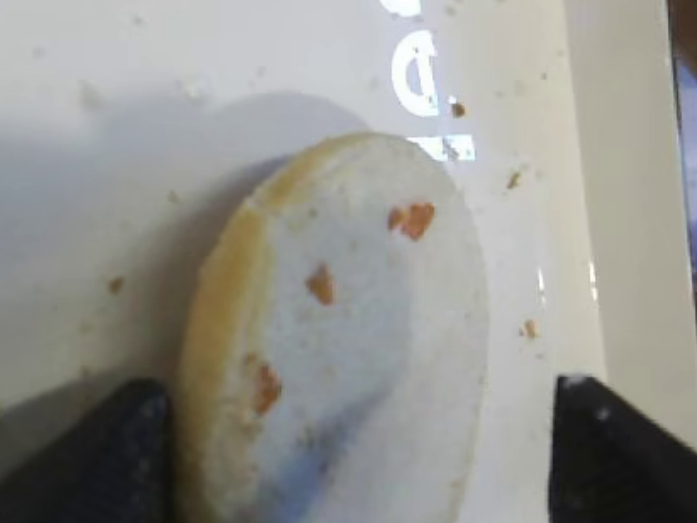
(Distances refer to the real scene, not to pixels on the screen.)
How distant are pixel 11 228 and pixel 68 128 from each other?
0.018 meters

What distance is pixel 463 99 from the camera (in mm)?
191

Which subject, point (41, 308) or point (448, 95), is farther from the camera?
point (448, 95)

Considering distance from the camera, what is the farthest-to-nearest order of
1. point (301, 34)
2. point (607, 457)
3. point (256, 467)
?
point (301, 34), point (256, 467), point (607, 457)

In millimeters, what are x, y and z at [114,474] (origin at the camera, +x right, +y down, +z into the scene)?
(-27, 24, 96)

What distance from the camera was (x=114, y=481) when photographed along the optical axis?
9.6cm

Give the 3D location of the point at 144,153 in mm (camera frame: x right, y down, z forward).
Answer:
(-34, -18, 138)

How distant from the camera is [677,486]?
0.280 feet

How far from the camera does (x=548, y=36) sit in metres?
0.212

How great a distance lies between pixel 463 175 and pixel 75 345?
0.098m

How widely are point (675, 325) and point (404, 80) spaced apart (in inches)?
4.24

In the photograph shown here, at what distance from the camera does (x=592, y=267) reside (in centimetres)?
23.2

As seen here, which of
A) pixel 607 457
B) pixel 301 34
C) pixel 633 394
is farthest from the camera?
pixel 633 394

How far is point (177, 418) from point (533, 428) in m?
0.121

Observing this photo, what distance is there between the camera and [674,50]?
0.685 ft

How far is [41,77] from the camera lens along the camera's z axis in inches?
4.97

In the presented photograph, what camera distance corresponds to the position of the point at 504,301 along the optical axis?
0.675 feet

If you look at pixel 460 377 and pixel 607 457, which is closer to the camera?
pixel 607 457

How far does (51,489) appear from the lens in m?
0.087

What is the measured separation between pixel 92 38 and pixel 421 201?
0.061m

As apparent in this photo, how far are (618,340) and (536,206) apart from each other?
51 millimetres

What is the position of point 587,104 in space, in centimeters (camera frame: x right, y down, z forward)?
(6.4, -4.2, 22.0)
